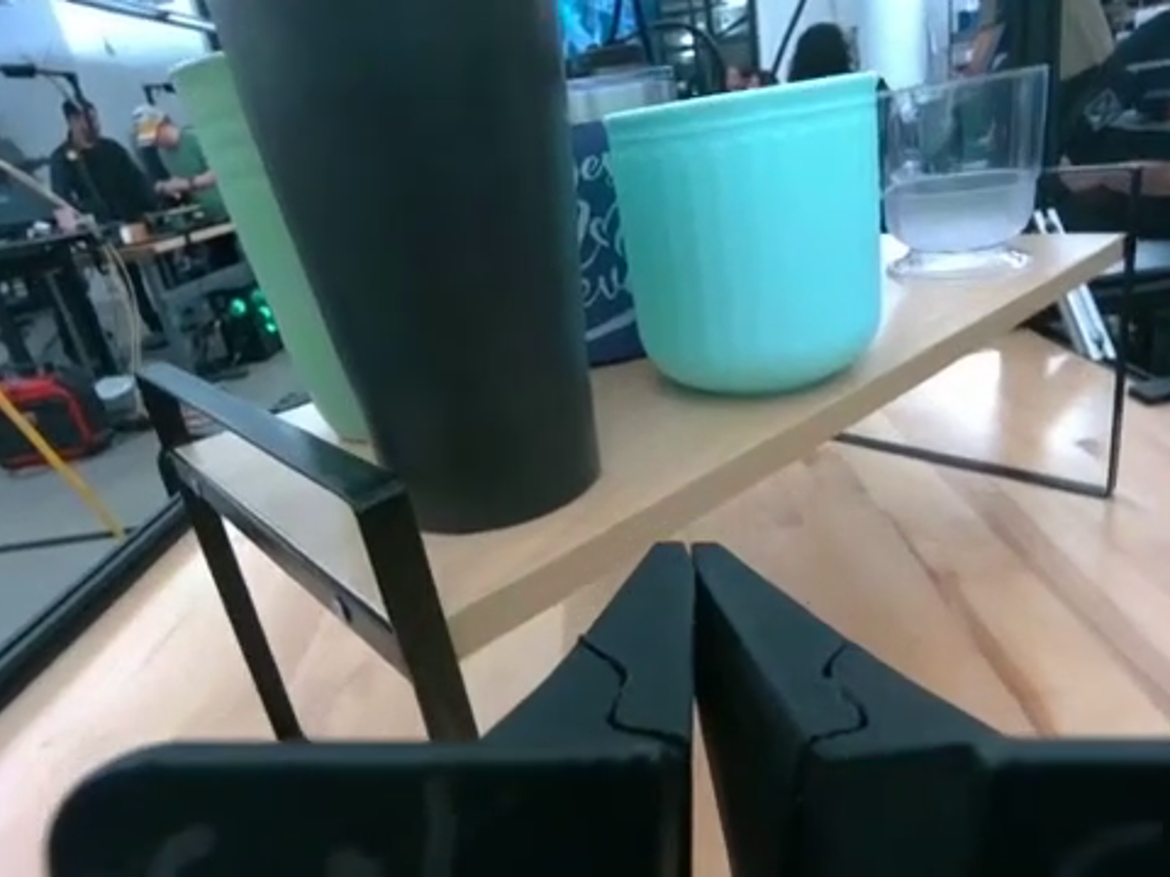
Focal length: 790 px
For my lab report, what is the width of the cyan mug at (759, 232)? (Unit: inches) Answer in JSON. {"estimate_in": 3.1}
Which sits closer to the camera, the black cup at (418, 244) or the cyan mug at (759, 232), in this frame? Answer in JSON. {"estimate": "black cup"}
